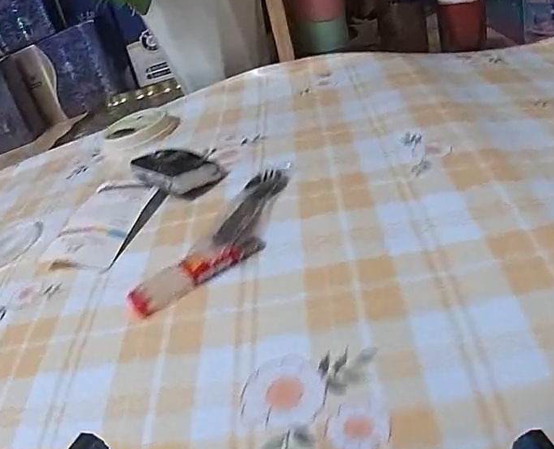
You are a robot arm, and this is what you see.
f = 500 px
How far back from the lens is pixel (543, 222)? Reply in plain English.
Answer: Seen from the camera, pixel (543, 222) lies at a depth of 10.5 in.
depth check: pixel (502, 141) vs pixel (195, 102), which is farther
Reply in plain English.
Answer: Between pixel (195, 102) and pixel (502, 141), the one that lies farther from the camera is pixel (195, 102).
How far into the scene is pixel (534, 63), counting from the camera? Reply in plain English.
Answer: In camera coordinates, pixel (534, 63) has a depth of 20.4 in.
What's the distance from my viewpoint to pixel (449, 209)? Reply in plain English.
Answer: In this image, the depth of pixel (449, 209) is roughly 11.7 in.
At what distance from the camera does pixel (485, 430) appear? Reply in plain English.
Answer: Seen from the camera, pixel (485, 430) lies at a depth of 6.7 in.
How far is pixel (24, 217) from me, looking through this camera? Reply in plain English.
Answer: Along the camera's viewing axis, pixel (24, 217) is 18.1 in out.
